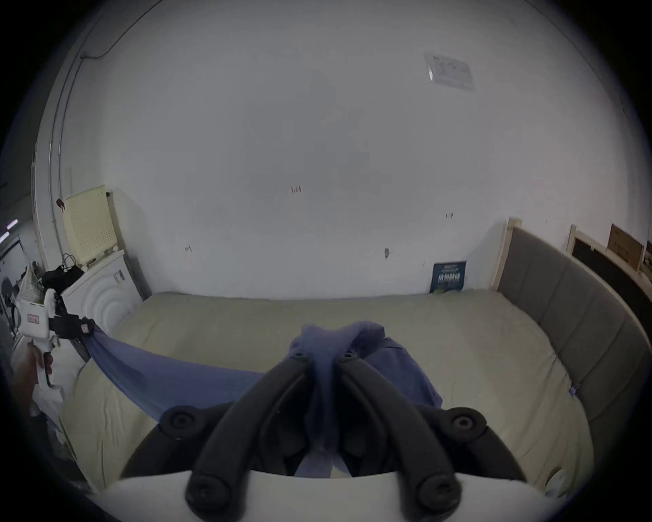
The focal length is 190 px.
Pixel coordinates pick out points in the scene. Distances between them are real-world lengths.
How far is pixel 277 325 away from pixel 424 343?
1.722 ft

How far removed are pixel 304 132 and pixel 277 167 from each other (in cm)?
16.5

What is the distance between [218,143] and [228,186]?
19.3cm

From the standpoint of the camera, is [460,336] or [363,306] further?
[363,306]

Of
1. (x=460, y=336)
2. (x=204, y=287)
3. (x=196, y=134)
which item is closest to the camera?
(x=460, y=336)

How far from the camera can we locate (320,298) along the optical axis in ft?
2.88

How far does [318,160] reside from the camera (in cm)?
63.6

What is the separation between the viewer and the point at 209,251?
2.734 ft

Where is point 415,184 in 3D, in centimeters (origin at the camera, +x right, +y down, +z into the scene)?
(33.4, -28.7, 63.8)

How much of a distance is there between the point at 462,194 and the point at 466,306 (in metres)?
0.45

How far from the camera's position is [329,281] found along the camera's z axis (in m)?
0.84

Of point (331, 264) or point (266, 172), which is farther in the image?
point (331, 264)

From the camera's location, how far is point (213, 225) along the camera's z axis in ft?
2.53

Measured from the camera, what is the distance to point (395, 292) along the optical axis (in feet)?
2.73

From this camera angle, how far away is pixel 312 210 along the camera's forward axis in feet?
2.35

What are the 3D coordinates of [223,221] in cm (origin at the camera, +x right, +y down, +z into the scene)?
(-44.9, -17.5, 76.3)

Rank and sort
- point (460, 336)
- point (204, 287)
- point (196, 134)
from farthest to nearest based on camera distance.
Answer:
point (204, 287)
point (196, 134)
point (460, 336)

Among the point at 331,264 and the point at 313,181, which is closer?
the point at 313,181

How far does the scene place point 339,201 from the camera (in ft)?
2.27

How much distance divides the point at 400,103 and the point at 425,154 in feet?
0.70

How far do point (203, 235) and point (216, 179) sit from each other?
27.9cm

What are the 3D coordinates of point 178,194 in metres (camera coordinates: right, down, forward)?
(-0.714, -0.322, 0.719)

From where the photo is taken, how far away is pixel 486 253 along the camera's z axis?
0.71 meters
